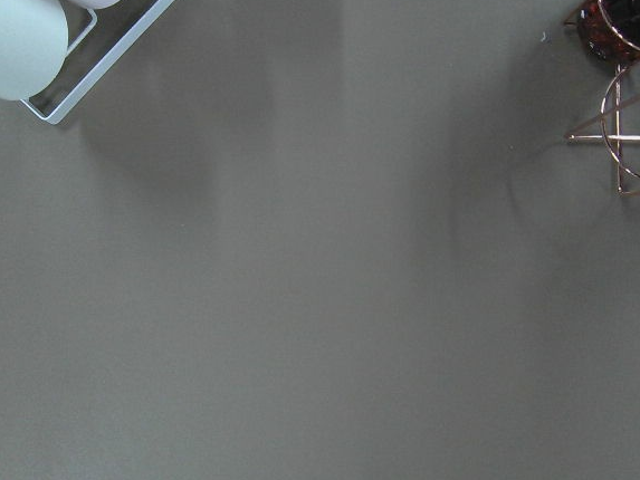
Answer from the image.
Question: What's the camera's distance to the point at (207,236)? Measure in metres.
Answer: ~0.402 metres

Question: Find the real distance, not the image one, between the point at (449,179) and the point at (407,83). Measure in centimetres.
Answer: ~8.2 centimetres

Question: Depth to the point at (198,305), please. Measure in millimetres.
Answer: ~400 millimetres

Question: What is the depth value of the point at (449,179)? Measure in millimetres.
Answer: ~400 millimetres

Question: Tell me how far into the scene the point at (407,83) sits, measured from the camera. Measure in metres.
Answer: ~0.403 metres

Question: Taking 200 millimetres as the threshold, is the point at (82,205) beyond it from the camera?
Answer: yes

